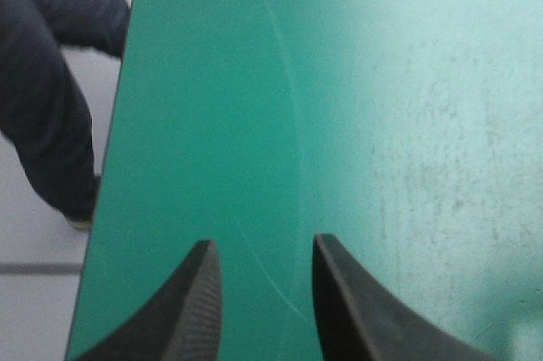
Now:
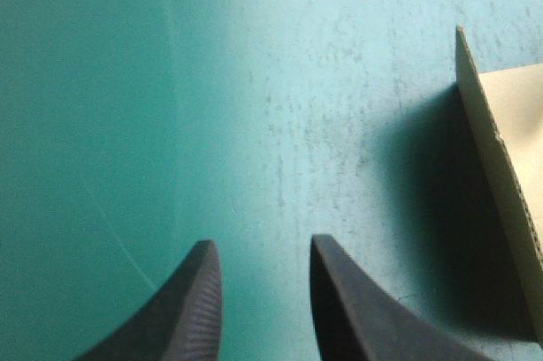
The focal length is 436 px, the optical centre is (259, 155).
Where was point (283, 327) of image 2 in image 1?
hidden
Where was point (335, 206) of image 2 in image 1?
[432, 241]
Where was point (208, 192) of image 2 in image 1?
[323, 225]
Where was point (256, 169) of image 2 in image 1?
[362, 207]
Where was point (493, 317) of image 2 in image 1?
out of view
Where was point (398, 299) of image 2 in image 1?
[490, 325]
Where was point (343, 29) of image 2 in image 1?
[439, 90]
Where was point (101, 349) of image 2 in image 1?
on the gripper
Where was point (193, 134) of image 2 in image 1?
[311, 179]
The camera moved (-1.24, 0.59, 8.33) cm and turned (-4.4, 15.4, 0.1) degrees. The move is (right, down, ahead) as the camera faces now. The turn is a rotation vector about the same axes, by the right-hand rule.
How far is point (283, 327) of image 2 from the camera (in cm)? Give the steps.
Same point in image 1: hidden, so can't triangulate
Estimated depth ≈ 27.3 cm
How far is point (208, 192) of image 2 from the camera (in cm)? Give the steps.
Same point in image 1: (323, 225)
Lens distortion: small
With the camera's turn undone = (323, 225) rotated by (4.4, -15.4, -0.1) degrees = (205, 191)
Parallax in x = 205 − 208 = -3 px, too small to triangulate
Estimated depth ≈ 29.4 cm
